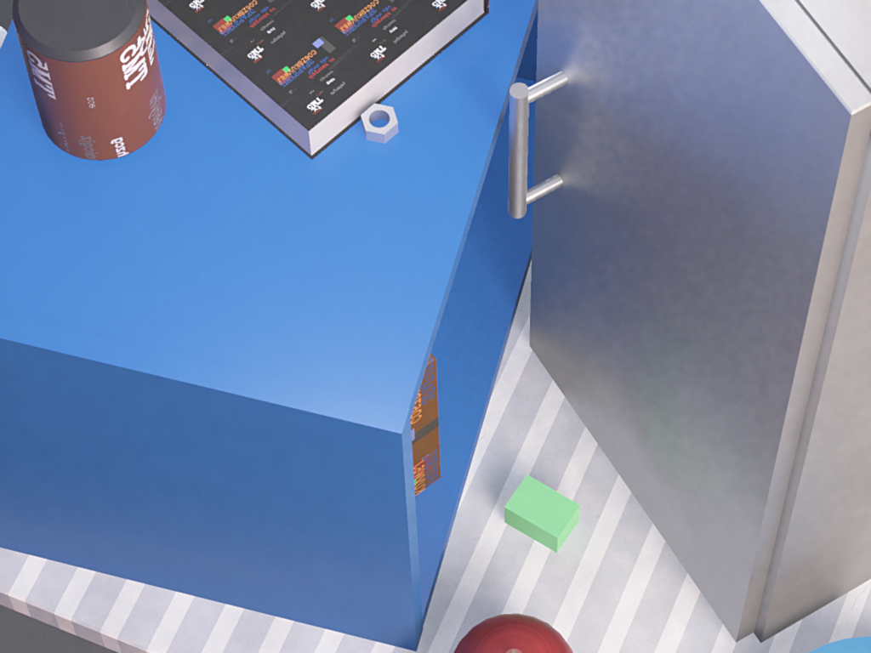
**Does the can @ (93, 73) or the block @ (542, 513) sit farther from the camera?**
block

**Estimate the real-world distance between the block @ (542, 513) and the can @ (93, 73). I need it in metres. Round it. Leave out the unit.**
0.5

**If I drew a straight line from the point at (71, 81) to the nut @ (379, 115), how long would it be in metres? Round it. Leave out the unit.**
0.2

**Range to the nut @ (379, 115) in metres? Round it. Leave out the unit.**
1.5

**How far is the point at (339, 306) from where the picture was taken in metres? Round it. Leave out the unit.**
1.5

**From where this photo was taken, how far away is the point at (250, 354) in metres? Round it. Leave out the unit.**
1.5

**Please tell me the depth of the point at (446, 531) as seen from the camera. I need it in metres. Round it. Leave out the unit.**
1.8

